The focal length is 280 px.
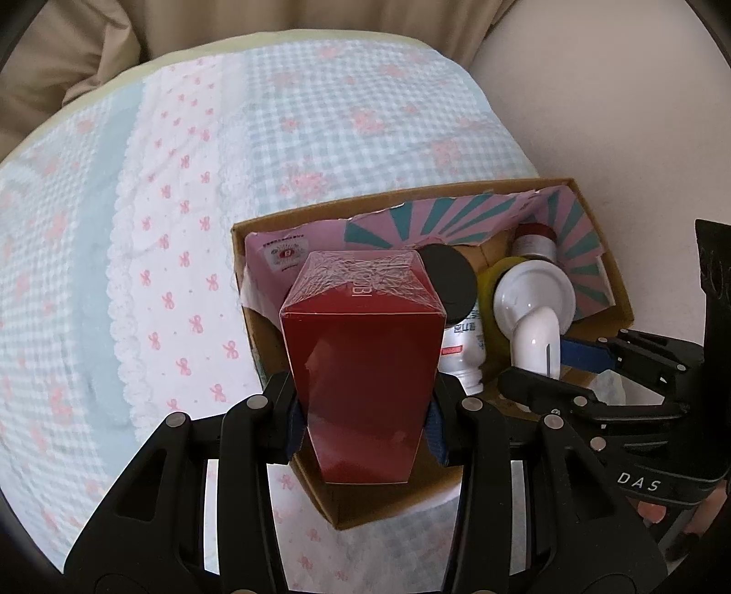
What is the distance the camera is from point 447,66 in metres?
0.387

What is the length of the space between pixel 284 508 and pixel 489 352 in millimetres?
218

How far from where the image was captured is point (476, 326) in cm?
20.1

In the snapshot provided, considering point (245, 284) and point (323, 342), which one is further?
point (245, 284)

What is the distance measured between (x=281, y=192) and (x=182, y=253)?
0.367ft

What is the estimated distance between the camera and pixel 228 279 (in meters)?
0.221

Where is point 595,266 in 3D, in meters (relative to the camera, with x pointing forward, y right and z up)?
(0.224, 0.245, 0.016)

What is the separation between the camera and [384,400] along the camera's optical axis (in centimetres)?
8.7

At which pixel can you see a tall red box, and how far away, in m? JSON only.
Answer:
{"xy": [361, 366], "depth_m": 0.080}

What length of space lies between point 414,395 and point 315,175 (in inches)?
9.50

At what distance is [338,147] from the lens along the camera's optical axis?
11.34 inches

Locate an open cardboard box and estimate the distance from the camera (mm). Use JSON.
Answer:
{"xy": [274, 224], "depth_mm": 152}

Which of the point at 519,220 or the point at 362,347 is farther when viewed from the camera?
the point at 519,220

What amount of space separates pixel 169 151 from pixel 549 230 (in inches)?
17.93

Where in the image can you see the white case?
(537,341)

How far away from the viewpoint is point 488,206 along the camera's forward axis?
21.9 centimetres

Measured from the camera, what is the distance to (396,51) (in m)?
0.379

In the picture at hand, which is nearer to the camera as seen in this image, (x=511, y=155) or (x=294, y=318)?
(x=294, y=318)

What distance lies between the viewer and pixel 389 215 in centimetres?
18.4

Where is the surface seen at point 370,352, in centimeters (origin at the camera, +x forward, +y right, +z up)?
(7.8, 0.2, -2.0)
